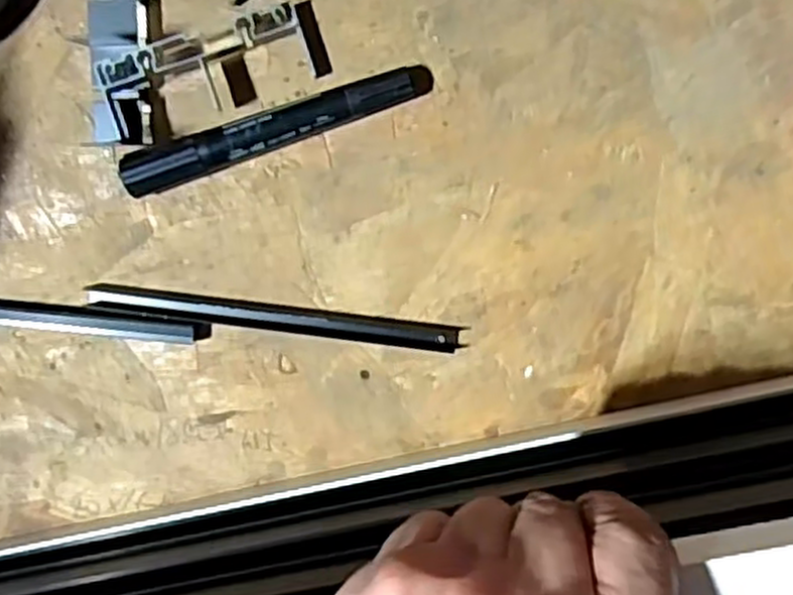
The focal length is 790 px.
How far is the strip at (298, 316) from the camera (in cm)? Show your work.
Edges: (87, 294), (460, 340)
Physical size across the line of sight ~ 17.9 cm
Size in the image = sqrt((460 - 87)**2 + (340 - 294)**2) = 376 px
Depth = focal length * physical size / size in the image = 790 * 17.9 / 376 = 37.6 cm
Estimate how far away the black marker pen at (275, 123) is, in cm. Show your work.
Edges: (121, 181), (433, 82)
Physical size across the line of sight ~ 14.9 cm
Size in the image = sqrt((433 - 121)**2 + (181 - 82)**2) = 327 px
Depth = focal length * physical size / size in the image = 790 * 14.9 / 327 = 36.0 cm
